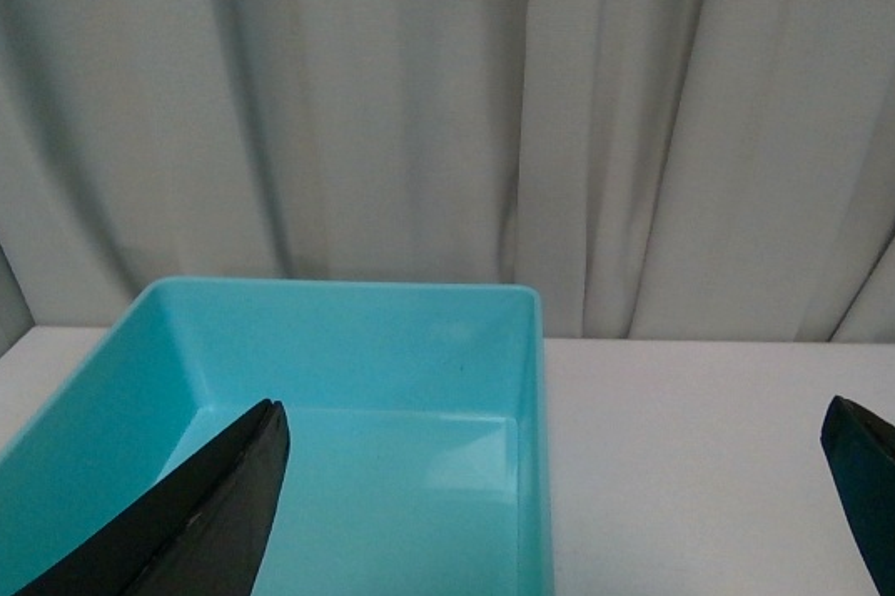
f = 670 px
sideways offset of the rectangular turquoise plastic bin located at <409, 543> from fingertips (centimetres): left: 5.1
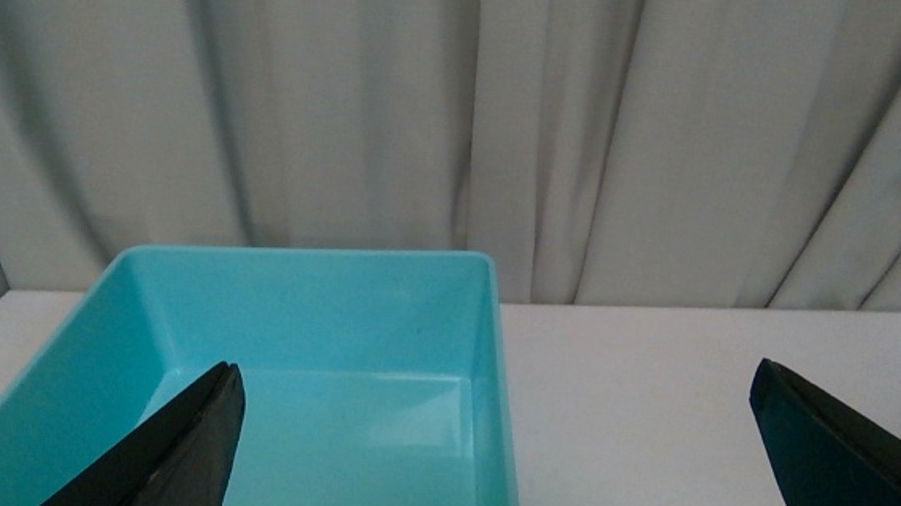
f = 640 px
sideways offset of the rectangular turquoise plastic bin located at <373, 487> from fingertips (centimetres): left: 4.3
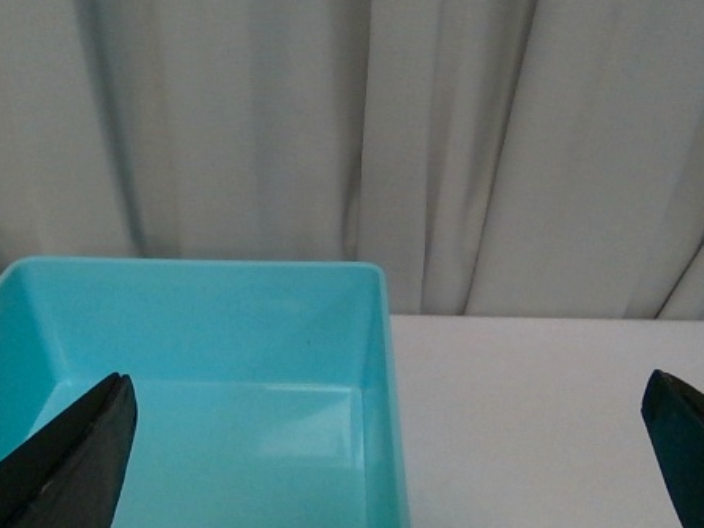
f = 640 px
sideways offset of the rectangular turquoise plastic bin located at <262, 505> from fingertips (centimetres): left: 4.5
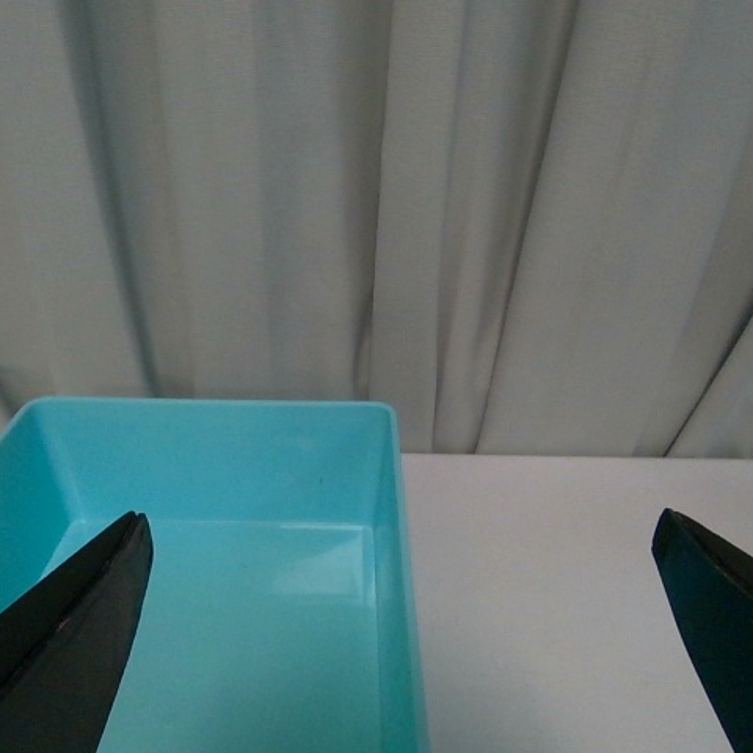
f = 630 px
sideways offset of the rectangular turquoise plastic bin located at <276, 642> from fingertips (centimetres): left: 4.5
